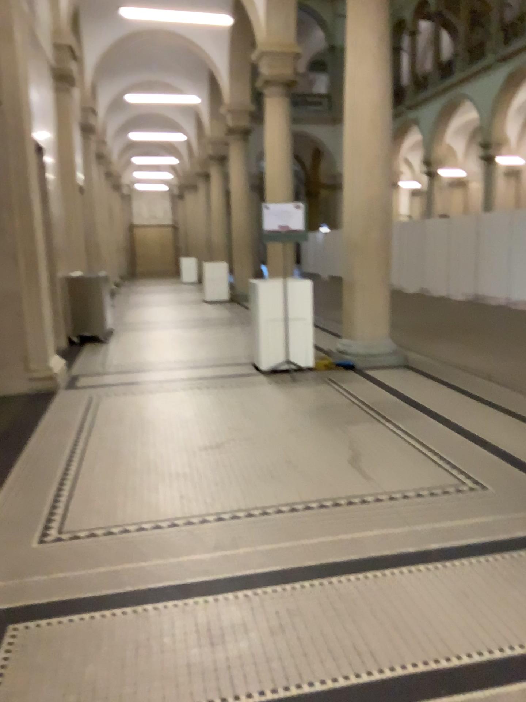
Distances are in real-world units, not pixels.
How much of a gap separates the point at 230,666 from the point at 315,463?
1.80 metres

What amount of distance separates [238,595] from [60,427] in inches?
105

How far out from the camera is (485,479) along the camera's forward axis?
333 centimetres

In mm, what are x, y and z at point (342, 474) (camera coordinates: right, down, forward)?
(473, 756, 3471)

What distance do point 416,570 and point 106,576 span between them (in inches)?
52.4

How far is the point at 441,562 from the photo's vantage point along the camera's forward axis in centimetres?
251

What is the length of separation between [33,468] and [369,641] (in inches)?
100

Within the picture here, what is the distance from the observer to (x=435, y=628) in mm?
2084

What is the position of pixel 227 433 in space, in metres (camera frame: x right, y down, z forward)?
(-0.27, 0.62, 4.26)

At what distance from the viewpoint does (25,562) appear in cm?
262

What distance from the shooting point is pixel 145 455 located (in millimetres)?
3875

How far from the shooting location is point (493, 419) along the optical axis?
4.36m

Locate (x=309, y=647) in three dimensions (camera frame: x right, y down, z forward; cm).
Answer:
(16, 104, 201)

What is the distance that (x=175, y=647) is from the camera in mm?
2037

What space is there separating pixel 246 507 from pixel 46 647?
4.11 feet

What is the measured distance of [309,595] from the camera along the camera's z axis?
90.8 inches

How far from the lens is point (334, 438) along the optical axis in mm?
4082
